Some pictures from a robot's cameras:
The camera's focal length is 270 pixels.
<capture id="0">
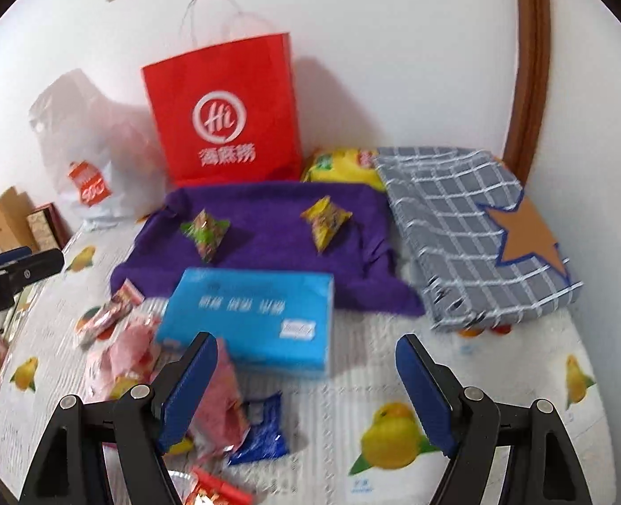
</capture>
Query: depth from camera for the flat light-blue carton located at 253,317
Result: 21.8 centimetres
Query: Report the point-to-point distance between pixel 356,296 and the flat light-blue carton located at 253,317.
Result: 10.9 centimetres
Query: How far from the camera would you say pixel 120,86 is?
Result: 39.2 centimetres
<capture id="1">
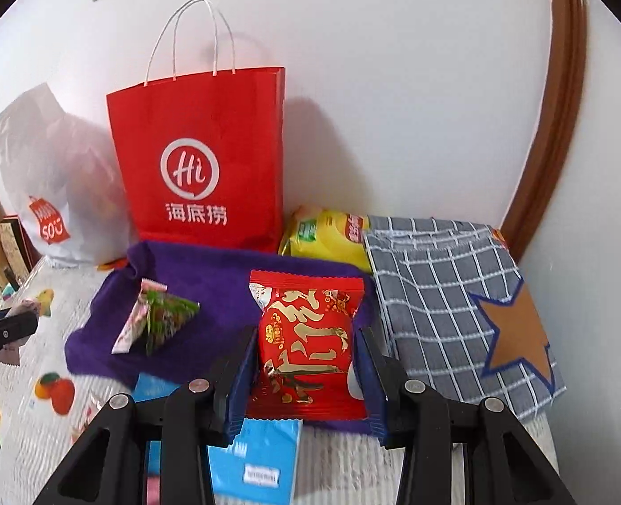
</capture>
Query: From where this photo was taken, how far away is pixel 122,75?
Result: 30.6 centimetres
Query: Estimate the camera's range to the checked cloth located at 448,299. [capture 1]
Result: 34.0 centimetres
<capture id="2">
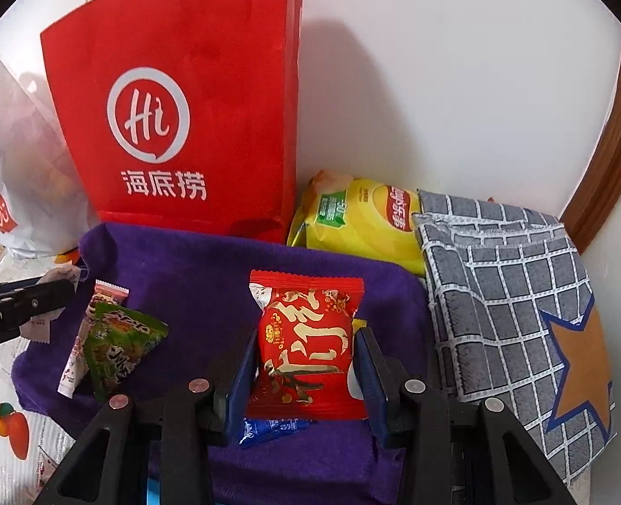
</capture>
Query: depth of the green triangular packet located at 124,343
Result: 16.0 centimetres
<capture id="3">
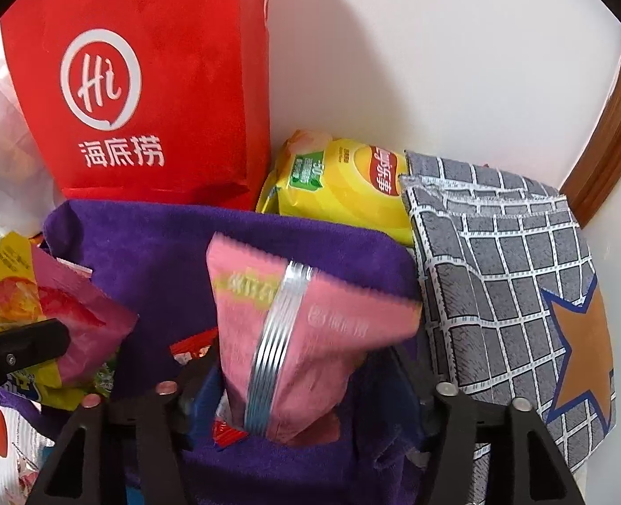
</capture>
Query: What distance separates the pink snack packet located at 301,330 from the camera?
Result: 7.8 centimetres
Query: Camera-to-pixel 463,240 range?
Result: 21.4 centimetres
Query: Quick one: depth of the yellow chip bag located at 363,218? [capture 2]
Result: 26.3 centimetres
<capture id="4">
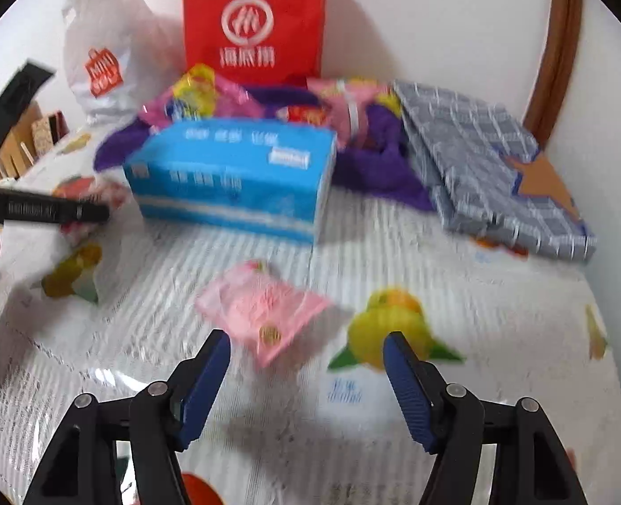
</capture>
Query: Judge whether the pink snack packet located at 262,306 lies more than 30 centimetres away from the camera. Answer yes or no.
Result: No
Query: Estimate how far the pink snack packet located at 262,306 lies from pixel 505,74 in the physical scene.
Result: 62.6 centimetres
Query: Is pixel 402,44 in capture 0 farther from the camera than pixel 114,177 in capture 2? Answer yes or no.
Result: Yes
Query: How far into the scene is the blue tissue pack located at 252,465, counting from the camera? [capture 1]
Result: 15.4 centimetres
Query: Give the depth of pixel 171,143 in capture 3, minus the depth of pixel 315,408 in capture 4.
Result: 4.5 centimetres
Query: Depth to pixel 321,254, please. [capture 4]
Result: 19.3 centimetres
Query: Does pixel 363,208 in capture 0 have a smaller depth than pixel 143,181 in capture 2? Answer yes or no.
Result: No
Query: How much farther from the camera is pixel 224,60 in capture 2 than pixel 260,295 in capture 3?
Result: 5.2 centimetres
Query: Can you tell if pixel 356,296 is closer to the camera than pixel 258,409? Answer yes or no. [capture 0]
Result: No
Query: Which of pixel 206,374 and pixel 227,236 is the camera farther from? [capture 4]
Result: Pixel 227,236
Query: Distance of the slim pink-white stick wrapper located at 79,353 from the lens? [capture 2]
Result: 14.2 centimetres
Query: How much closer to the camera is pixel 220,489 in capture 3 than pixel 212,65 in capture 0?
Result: 18.4 centimetres
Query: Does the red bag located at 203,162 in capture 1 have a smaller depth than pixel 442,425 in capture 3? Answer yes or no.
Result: No
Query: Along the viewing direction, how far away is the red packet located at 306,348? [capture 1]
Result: 9.7 centimetres
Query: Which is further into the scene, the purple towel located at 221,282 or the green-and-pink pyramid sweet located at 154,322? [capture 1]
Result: The purple towel
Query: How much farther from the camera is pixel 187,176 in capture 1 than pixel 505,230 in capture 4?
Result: 10.9 centimetres
